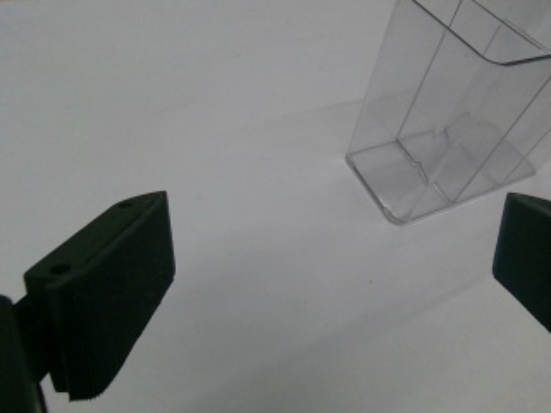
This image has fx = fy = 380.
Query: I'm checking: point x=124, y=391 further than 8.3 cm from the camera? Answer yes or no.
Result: yes
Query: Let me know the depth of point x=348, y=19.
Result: approximately 33.8 cm
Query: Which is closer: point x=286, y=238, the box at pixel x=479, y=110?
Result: the box at pixel x=479, y=110
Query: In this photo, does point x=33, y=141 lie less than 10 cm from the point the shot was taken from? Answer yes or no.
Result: no
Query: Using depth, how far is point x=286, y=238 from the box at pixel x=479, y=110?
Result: approximately 10.6 cm
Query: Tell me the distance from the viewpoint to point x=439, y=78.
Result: approximately 14.5 cm
